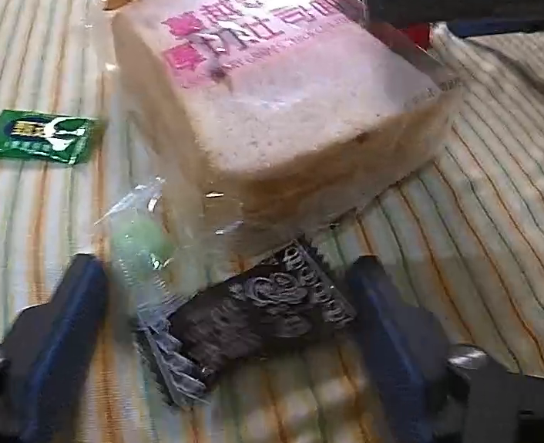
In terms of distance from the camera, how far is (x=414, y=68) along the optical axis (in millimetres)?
136

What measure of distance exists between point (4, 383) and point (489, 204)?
14.9 cm

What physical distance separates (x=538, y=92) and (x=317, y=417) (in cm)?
18.8

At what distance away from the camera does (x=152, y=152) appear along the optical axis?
5.89 inches

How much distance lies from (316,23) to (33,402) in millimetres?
130

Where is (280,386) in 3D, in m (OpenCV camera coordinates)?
(0.002, 0.039, 0.108)

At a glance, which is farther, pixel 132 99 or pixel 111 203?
pixel 132 99

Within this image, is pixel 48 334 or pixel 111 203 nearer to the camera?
pixel 48 334

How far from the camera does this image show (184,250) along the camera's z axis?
128mm

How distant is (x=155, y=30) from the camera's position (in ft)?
0.45

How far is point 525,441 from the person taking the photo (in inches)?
2.74

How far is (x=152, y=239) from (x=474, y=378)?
3.54 inches

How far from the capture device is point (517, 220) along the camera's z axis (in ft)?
0.49

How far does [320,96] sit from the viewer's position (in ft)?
0.41

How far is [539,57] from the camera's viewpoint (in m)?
0.23

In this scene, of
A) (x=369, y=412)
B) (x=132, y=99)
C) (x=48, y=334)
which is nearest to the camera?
(x=48, y=334)

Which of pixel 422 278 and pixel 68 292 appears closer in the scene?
pixel 68 292

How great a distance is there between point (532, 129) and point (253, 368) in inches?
6.11

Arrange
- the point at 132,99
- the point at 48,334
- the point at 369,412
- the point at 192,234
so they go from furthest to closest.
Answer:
the point at 132,99 > the point at 192,234 > the point at 369,412 > the point at 48,334

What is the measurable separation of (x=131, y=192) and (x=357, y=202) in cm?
6.8

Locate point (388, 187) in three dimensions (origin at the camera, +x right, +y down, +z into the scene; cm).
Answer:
(3.7, -1.0, 14.9)

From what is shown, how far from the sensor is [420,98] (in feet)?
0.42

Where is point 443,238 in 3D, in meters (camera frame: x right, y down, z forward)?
(0.053, 0.007, 0.141)
